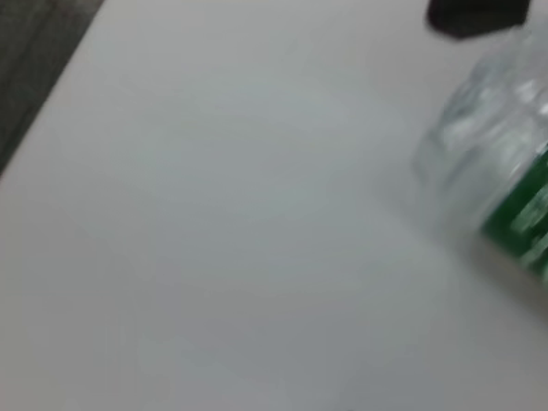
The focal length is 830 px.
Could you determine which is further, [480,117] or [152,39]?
[152,39]

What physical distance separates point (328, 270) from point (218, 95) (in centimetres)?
6.8

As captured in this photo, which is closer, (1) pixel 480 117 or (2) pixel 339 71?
(1) pixel 480 117

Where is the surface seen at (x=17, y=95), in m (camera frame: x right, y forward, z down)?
(-0.360, 1.172, -0.154)

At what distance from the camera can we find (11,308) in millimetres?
236

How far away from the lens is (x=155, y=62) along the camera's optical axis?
27.2 centimetres

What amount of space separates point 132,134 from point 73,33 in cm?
101.3

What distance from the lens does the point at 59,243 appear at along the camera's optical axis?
0.245 metres

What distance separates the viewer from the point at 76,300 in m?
0.239

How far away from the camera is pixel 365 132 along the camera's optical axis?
267mm

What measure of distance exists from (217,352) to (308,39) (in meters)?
0.111

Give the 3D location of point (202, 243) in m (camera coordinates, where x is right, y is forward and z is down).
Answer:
(-0.022, 0.248, 0.011)

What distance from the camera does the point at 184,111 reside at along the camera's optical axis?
0.870 ft

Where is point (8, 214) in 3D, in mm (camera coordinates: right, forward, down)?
(-79, 248, 3)

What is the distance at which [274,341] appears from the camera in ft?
0.782

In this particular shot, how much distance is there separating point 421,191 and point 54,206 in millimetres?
113

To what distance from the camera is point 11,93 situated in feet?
3.846

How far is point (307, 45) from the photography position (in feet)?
0.914

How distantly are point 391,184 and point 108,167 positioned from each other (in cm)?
8.8

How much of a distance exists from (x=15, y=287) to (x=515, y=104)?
147 mm
